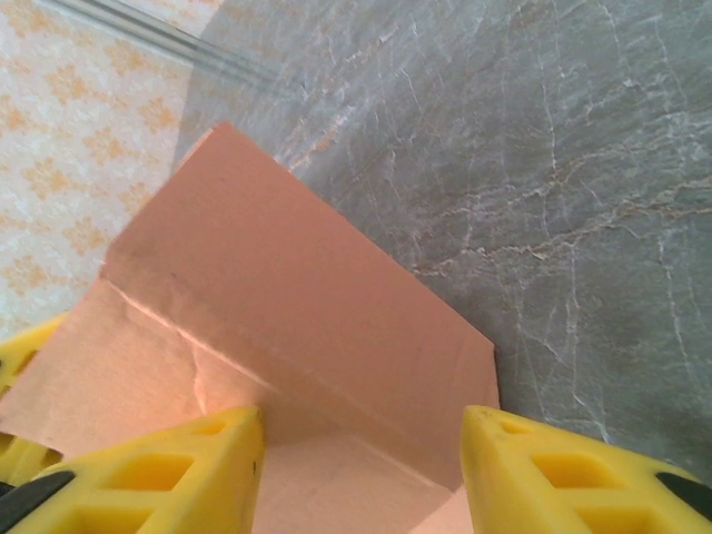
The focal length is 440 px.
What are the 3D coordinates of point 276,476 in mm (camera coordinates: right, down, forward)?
(-20, 50, 101)

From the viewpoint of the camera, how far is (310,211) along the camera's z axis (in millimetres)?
108

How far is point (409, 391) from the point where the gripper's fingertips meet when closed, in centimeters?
1.6

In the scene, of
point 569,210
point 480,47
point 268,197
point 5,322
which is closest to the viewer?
point 268,197

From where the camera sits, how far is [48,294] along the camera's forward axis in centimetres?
63.1

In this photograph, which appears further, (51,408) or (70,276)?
(70,276)

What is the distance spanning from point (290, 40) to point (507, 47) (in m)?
0.230

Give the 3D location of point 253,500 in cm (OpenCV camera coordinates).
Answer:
(-2.2, 4.8, 8.7)

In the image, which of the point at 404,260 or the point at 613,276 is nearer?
the point at 613,276

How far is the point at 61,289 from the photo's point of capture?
25.15 inches

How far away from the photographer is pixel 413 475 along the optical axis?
0.319 ft

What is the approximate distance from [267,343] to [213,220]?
0.093 feet

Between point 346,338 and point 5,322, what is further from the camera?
point 5,322

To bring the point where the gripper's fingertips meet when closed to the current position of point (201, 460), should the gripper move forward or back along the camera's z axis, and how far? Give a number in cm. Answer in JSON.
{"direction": "back", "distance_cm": 2.6}

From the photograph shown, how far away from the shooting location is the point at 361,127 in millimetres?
225

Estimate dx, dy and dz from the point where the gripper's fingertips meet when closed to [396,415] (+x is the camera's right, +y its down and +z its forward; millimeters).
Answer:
(8, -1, 4)

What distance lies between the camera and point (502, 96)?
15.0 centimetres

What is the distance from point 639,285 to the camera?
104 millimetres

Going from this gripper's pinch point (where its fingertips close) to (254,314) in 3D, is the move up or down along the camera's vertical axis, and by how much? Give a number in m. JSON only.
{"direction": "up", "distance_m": 0.025}

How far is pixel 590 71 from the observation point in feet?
0.409

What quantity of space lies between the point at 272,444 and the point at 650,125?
12.0cm

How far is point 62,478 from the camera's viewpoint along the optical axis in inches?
2.46

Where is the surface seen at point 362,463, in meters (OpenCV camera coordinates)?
(0.000, 0.044, 0.096)

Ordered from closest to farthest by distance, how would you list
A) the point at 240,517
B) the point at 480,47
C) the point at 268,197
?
the point at 240,517 < the point at 268,197 < the point at 480,47

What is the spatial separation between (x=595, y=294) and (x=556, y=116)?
56mm

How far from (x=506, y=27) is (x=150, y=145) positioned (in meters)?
0.675
